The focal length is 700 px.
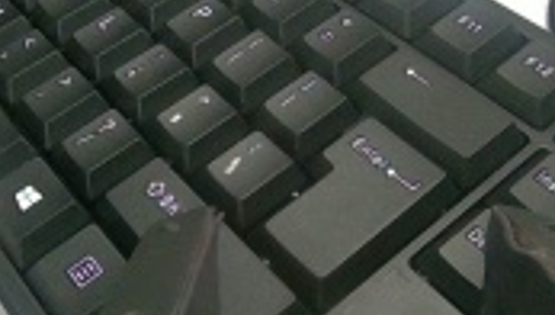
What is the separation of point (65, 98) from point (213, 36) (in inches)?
1.45

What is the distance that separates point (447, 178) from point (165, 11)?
8.4 centimetres

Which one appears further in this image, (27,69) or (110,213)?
(27,69)

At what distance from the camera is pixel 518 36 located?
0.514 ft

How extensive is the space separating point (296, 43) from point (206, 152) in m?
0.036

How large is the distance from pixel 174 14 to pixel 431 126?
0.242ft

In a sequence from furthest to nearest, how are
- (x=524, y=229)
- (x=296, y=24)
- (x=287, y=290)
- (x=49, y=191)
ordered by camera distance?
(x=296, y=24)
(x=49, y=191)
(x=287, y=290)
(x=524, y=229)

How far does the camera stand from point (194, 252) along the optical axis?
0.085 meters

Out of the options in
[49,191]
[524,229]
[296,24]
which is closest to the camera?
[524,229]

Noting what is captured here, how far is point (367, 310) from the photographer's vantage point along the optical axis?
12.3 centimetres

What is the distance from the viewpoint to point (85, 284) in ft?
0.429

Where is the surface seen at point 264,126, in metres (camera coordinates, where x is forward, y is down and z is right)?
(0.152, -0.006, -0.003)

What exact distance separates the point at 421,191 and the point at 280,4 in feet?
0.206

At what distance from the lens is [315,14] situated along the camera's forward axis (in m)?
0.170

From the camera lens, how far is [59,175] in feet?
0.504

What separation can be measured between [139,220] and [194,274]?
6.0 centimetres

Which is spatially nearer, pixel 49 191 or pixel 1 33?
pixel 49 191

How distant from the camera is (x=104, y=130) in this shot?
0.154 m

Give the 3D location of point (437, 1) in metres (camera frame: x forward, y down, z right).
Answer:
(0.166, -0.036, 0.037)

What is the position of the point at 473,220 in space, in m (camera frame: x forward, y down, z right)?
(0.128, 0.012, 0.036)

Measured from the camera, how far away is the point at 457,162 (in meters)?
0.137

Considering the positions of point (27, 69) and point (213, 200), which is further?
point (27, 69)

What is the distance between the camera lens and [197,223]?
0.307 ft
